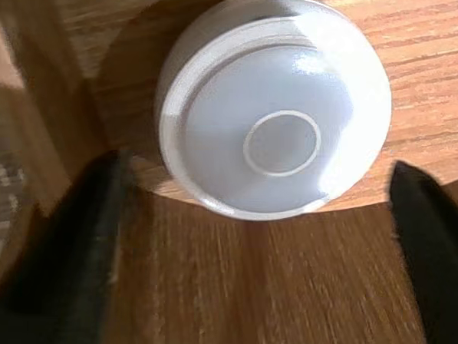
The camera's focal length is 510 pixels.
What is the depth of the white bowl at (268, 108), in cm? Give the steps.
Actual size: about 7.6 cm
Edges: (187, 190), (353, 23)
Size in pixels = sqrt((353 - 187)^2 + (190 - 23)^2) = 235 px
Depth = focal length * actual size / size in pixels = 510 * 7.6 / 235 = 16.5 cm
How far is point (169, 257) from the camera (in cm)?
21.5
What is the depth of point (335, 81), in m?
0.158
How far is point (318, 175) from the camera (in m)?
0.174
